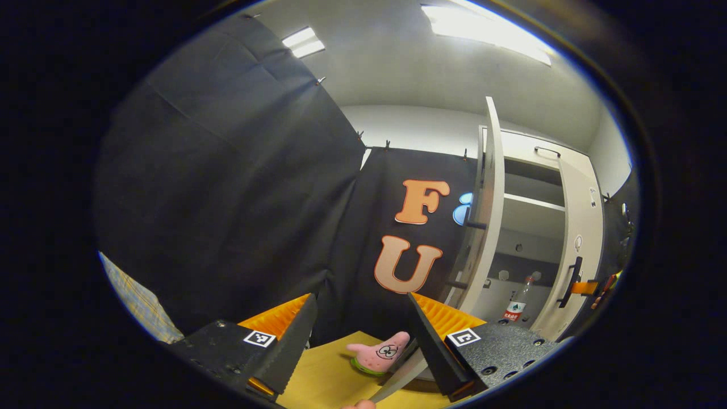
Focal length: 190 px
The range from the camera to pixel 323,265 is 81.5 cm.
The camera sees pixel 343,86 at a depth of 187.6 cm.
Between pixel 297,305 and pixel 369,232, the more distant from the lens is pixel 369,232.
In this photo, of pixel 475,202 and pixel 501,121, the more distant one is pixel 501,121.
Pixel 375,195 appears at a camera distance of 103.1 cm.
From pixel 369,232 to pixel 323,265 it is 30.8 cm.
